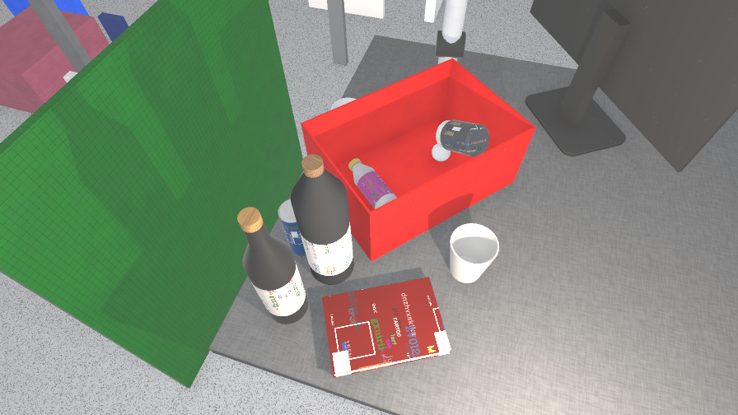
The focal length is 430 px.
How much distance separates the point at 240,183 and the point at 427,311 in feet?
2.973

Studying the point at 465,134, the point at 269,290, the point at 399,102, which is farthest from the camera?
the point at 399,102

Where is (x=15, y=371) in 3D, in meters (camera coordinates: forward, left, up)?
(1.503, 1.244, -0.578)

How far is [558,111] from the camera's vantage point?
1.074 m

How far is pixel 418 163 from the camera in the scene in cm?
100.2

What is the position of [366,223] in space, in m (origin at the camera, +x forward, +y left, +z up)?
(0.760, 0.004, -0.029)

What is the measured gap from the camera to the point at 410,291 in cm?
79.7

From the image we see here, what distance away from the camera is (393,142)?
1.041 m

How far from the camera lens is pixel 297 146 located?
72.95 inches

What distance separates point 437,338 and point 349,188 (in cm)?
30.5

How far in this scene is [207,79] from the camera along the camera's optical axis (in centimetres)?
114.3

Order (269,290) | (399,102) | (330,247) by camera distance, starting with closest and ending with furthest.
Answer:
1. (269,290)
2. (330,247)
3. (399,102)

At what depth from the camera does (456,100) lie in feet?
3.320

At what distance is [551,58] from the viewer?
96.59 inches

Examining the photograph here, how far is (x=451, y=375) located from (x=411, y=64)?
33.40 inches

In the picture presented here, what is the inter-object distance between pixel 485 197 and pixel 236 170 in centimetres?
83.9

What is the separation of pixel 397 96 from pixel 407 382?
584 mm

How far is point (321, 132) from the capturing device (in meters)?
0.896

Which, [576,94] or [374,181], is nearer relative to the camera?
[374,181]

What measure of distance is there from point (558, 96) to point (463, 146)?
416 millimetres

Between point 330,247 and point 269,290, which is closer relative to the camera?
point 269,290

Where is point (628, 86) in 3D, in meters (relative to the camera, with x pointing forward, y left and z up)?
(0.878, -0.532, 0.250)
